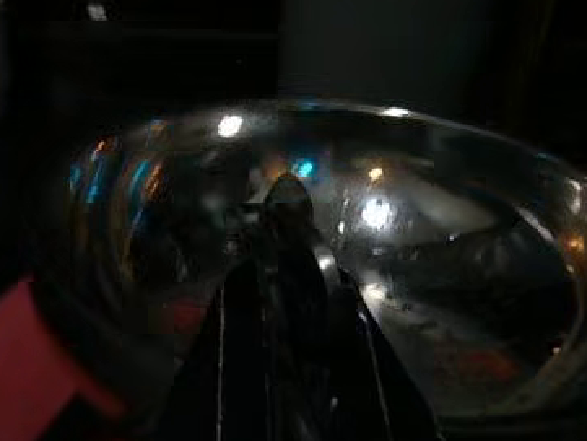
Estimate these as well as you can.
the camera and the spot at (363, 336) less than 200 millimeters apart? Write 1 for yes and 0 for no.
1
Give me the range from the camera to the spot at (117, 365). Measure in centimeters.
11.3
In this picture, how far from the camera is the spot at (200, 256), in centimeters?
20.0
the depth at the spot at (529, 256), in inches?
8.0
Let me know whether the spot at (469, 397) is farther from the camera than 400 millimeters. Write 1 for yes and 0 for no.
0
